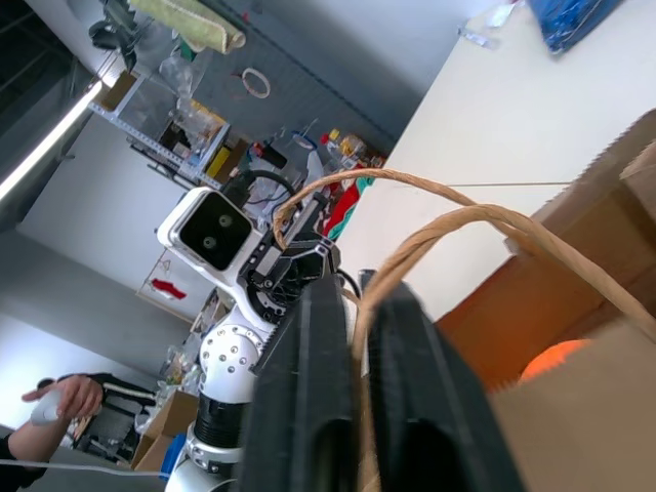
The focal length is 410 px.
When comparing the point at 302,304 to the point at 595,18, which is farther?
the point at 595,18

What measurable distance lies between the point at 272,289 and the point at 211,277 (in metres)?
0.04

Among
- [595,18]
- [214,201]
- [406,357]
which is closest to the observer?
[406,357]

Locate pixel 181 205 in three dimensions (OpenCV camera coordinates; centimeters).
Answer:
(-8.8, -2.4, 25.2)

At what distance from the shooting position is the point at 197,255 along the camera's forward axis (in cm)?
24.7

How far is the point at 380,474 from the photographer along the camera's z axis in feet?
0.21

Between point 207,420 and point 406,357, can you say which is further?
point 207,420

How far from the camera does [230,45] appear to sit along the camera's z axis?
103.3 cm

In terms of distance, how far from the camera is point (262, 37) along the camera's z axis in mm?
1025

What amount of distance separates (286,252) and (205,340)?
0.11m

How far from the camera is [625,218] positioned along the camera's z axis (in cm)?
18.9

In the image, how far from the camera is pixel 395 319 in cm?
7.0

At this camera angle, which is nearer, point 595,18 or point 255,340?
point 255,340

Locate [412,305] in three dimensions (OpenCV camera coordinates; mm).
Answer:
(16, 11, 73)

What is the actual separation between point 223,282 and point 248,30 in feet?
3.17

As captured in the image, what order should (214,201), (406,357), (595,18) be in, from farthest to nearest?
(595,18) → (214,201) → (406,357)

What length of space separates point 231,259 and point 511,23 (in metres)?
0.62

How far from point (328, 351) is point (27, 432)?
0.99 meters

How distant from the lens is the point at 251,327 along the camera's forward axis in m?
0.32

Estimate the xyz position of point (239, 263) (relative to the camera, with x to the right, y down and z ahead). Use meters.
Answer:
(-0.053, 0.012, 0.259)

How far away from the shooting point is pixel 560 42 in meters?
0.46

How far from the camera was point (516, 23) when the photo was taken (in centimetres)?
61.5

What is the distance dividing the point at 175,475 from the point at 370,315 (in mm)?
333
